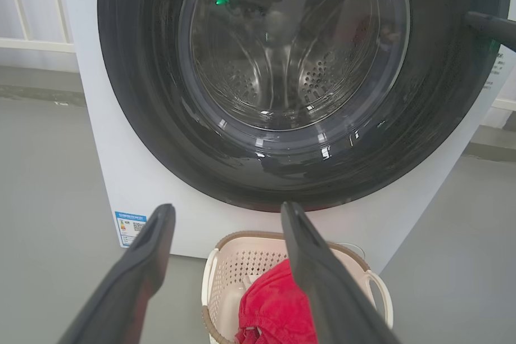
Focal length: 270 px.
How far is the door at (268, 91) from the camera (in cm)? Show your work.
Actual size ~ 49.5 cm
Edges: (113, 91), (480, 91)
Size in the image = 480 - 113 = 367 px
Depth = focal length * actual size / size in the image = 270 * 49.5 / 367 = 36.4 cm
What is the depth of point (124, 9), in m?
0.337
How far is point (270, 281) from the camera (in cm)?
54.0
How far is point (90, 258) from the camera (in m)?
0.670
